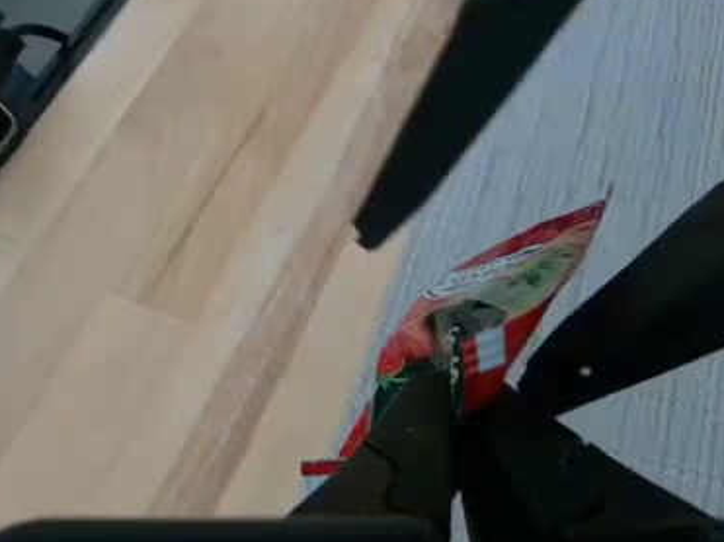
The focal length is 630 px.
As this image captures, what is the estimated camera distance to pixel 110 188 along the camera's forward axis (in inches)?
12.30

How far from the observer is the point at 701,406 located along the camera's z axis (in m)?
0.229

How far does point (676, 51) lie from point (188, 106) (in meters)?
0.244

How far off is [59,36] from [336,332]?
0.243m

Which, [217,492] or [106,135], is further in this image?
[106,135]

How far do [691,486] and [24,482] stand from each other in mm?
255

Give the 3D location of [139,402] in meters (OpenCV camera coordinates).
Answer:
(-0.091, 0.054, 0.263)

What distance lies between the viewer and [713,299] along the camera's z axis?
3.24 inches

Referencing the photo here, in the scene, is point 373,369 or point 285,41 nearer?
point 373,369

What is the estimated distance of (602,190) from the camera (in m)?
0.273

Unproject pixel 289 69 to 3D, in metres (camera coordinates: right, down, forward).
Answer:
(-0.037, -0.104, 0.329)

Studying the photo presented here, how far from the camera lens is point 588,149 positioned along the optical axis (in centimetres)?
28.3

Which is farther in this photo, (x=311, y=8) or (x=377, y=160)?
(x=311, y=8)

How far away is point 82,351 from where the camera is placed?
0.909ft

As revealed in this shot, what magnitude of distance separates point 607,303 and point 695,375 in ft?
0.554

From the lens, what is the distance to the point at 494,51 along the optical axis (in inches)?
3.24

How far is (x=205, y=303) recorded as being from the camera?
27.8 centimetres

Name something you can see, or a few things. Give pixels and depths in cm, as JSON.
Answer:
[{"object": "packet", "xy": [482, 322], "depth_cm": 10.5}]
